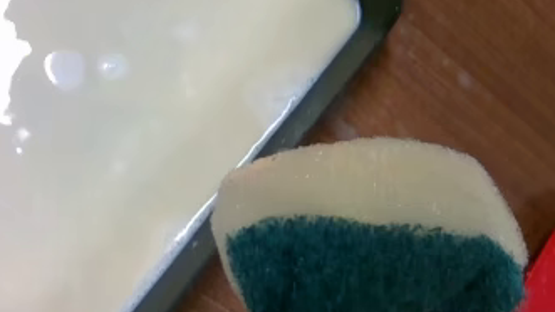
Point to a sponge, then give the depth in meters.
[369, 247], 0.077 meters

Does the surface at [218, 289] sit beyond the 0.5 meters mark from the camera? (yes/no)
No

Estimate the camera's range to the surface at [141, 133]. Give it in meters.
0.269

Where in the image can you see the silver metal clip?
No silver metal clip in view

